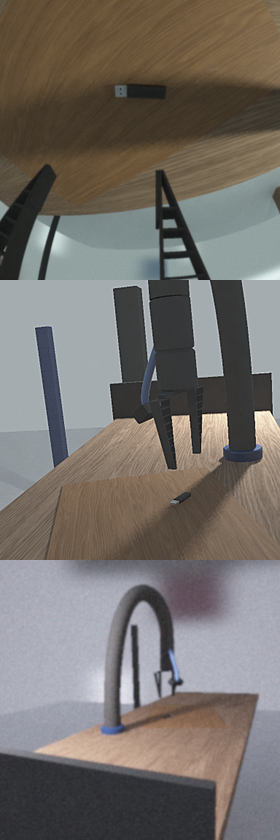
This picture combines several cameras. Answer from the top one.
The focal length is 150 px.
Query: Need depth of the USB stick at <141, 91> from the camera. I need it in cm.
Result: around 14.1 centimetres
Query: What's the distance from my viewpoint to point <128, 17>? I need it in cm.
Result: around 10.5 centimetres
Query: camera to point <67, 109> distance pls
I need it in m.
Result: around 0.169 metres
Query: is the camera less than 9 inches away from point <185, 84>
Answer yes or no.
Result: yes
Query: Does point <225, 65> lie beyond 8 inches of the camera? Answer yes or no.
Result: no
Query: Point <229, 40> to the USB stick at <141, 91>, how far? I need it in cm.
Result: around 10.3 centimetres
